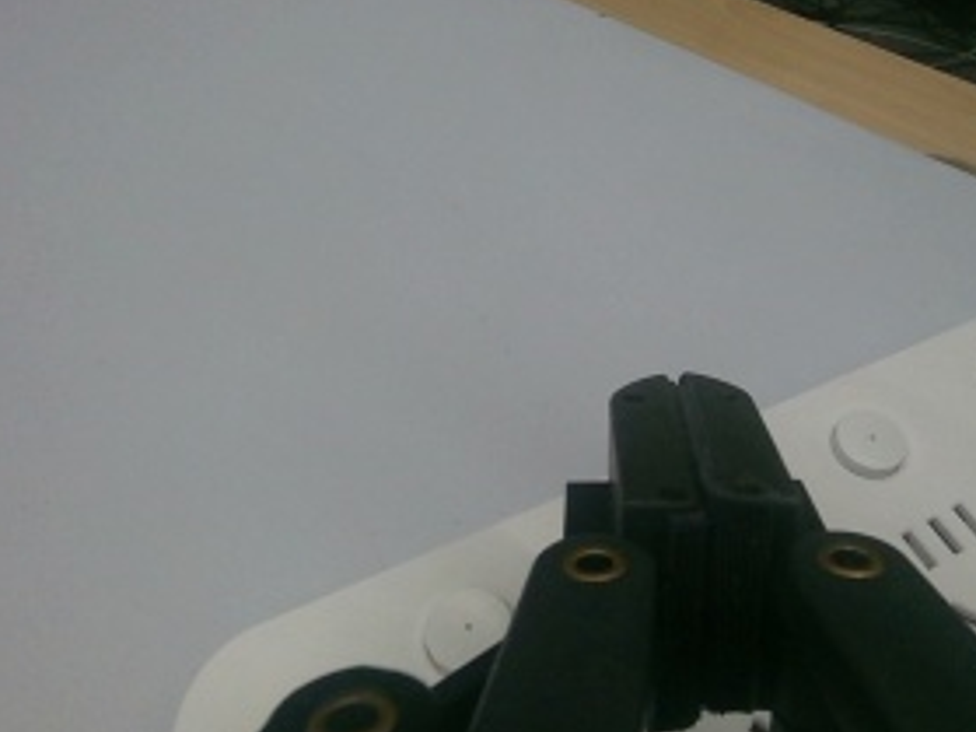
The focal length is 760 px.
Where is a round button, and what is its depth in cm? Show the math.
Location: (872, 450)
Opposite edges: (834, 444), (907, 444)
Span in pixels = 907 - 834 = 73 px
True span ~ 1.5 cm
Distance from the camera = focal length * true span / span in pixels = 760 * 1.5 / 73 = 15.6 cm
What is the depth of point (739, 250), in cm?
22.8
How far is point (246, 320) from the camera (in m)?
0.203
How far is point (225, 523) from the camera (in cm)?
16.7
